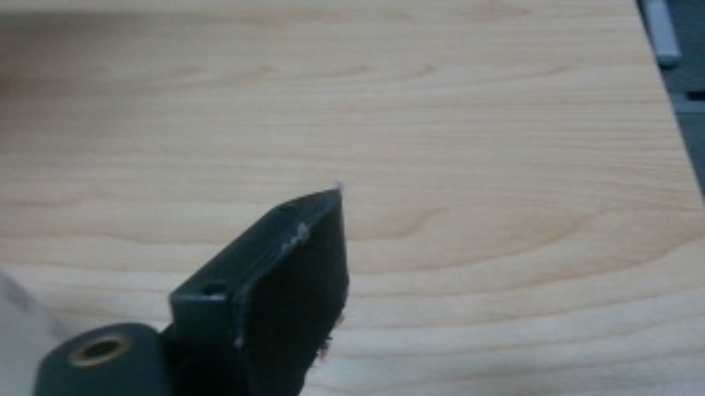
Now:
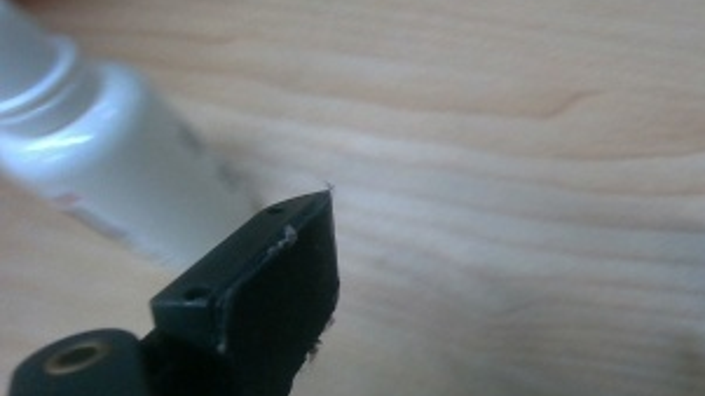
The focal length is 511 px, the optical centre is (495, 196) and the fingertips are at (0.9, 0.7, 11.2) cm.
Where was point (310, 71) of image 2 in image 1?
[166, 222]
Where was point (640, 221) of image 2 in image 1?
[496, 314]
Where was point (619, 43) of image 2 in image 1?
[461, 166]
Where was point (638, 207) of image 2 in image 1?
[492, 302]
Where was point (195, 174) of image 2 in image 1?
[25, 330]
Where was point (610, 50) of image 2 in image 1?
[454, 172]
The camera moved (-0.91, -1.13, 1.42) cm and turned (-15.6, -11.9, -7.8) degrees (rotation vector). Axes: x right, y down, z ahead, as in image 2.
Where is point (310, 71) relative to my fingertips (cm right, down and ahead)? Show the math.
Same point in image 1: (166, 222)
Lens distortion: small
Without the rotation = (166, 222) rotated by (15.6, 11.9, 7.8) degrees = (301, 50)
Shift in y = 50 - 71 = -21 px
Pixels from centre = 50 - 196 = -146 px
Depth = (focal length × move down - pixels from centre × move ahead) / shift = (511 × (-1.13) - (-146) × 1.42) / (-21) = (-577.43 - (-207.32)) / (-21) = -370.11 / (-21) = 17.6 cm
Right of the camera = (x - centre x) × depth / focal length = (310 - 495) × 17.6 / 511 = -6.4 cm
Down from the camera = (y - centre y) × depth / focal length = (71 - 196) × 17.6 / 511 = -4.3 cm
From the fingertips = (right, down, depth) - fingertips = (-6.4, -4.3, 17.6) - (0.9, 0.7, 11.2) = (-7.3, -5.0, 6.4) cm
Would closing now pinch that exact spot? no
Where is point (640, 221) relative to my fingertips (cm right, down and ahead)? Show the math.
Same point in image 1: (496, 314)
Lens distortion: small
Without the rotation = (496, 314) rotated by (15.6, 11.9, 7.8) degrees = (596, 180)
Shift in x = 596 - 640 = -44 px
Pixels from centre = 596 - 495 = 101 px
Depth = (focal length × move right - pixels from centre × move ahead) / shift = (511 × (-0.91) - 101 × 1.42) / (-44) = (-465.01 - 143.42) / (-44) = -608.43 / (-44) = 13.8 cm
Right of the camera = (x - centre x) × depth / focal length = (640 - 495) × 13.8 / 511 = 3.9 cm
Down from the camera = (y - centre y) × depth / focal length = (221 - 196) × 13.8 / 511 = 0.7 cm
From the fingertips = (right, down, depth) - fingertips = (3.9, 0.7, 13.8) - (0.9, 0.7, 11.2) = (3.0, 0.0, 2.6) cm
Would closing now pinch that exact spot? no
